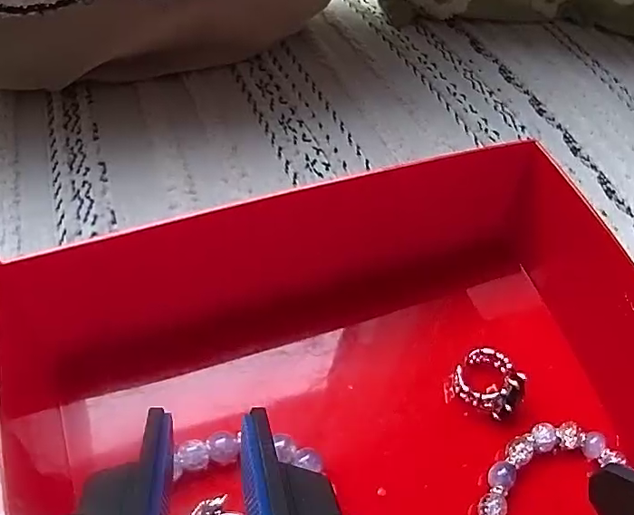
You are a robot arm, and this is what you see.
How much distance separates the camera from the spot at 609,313 in mm?
Estimated at 186 mm.

Can you see whether the spot at 481,204 or the spot at 276,412 is farther from the camera?
The spot at 481,204 lies farther out.

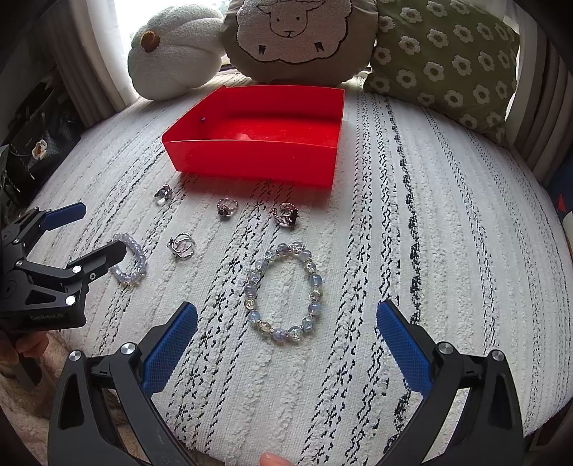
How much distance separates the camera from the spot at 299,424 in mm?
Estimated at 111 mm.

Can you see whether the spot at 176,321 or the red tray at pixel 251,160 is farther from the camera?
The red tray at pixel 251,160 lies farther out.

